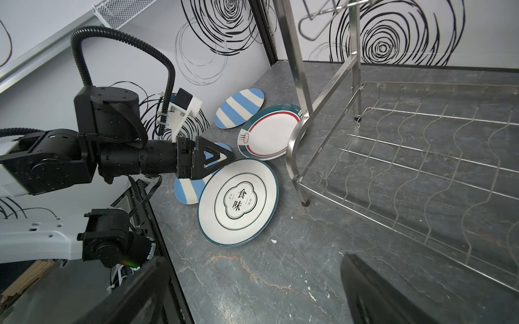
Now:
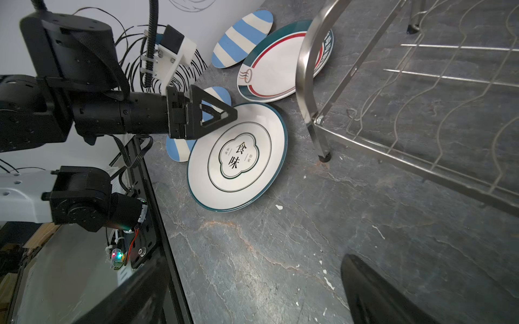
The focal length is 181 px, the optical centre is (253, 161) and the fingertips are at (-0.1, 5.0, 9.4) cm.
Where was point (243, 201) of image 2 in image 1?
[246, 237]
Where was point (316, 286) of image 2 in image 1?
[303, 300]
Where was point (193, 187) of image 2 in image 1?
[203, 225]
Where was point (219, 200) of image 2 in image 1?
[225, 236]
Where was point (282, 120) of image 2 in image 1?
[274, 174]
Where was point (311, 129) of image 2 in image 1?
[295, 183]
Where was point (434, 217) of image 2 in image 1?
[374, 244]
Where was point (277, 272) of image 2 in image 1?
[274, 293]
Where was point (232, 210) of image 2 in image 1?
[236, 245]
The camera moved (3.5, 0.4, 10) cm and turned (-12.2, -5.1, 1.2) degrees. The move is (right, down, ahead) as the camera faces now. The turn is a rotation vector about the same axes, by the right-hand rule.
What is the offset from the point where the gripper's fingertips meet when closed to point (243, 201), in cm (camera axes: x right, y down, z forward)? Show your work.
In image 1: (246, 237)
Lens distortion: small
With the camera's turn undone = (246, 237) rotated by (12.2, 5.1, -1.2) degrees = (263, 195)
Shift in x = 263 - 243 = 20 px
Pixels from centre = 263 - 253 = 10 px
Depth = (focal length · move right - pixels from centre · move ahead) / shift = (181 · 3.5 - 10 · 10) / 20 = (633.5 - 100) / 20 = 533.5 / 20 = 26.7 cm
Right of the camera ≈ -1.4 cm
Down from the camera ≈ 5.6 cm
From the fingertips = (right, down, depth) - fingertips = (-1.4, 5.6, 26.7) - (-0.1, 5.0, 9.4) = (-1.3, 0.6, 17.3) cm
If I closed now, would that point be between the fingertips? no
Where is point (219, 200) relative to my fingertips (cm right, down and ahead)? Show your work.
In image 1: (225, 236)
Lens distortion: small
With the camera's turn undone = (225, 236) rotated by (12.2, 5.1, -1.2) degrees = (244, 194)
Shift in x = 244 - 219 = 25 px
Pixels from centre = 244 - 253 = -9 px
Depth = (focal length · move right - pixels from centre · move ahead) / shift = (181 · 3.5 - (-9) · 10) / 25 = (633.5 - (-90)) / 25 = 723.5 / 25 = 28.9 cm
Right of the camera ≈ -5.4 cm
Down from the camera ≈ 5.9 cm
From the fingertips = (right, down, depth) - fingertips = (-5.4, 5.9, 28.9) - (-0.1, 5.0, 9.4) = (-5.3, 0.9, 19.5) cm
If I closed now, would that point be between the fingertips? no
